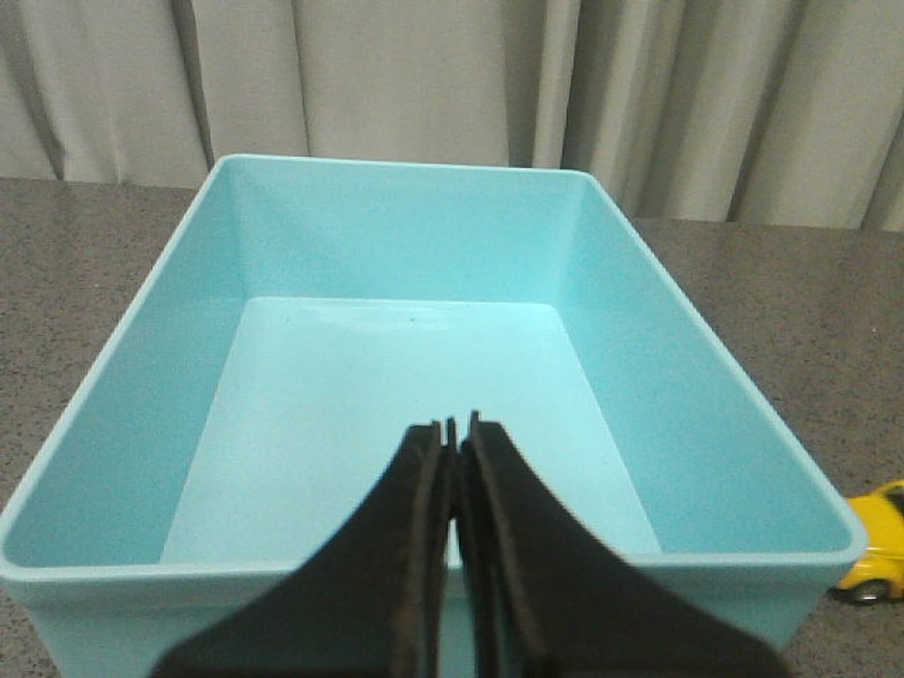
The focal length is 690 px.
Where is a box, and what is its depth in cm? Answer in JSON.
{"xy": [328, 304], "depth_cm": 48.1}
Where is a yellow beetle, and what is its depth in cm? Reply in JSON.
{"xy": [873, 579], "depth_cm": 29.8}
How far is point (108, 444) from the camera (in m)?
0.24
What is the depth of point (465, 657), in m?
0.22
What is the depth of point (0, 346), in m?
0.42
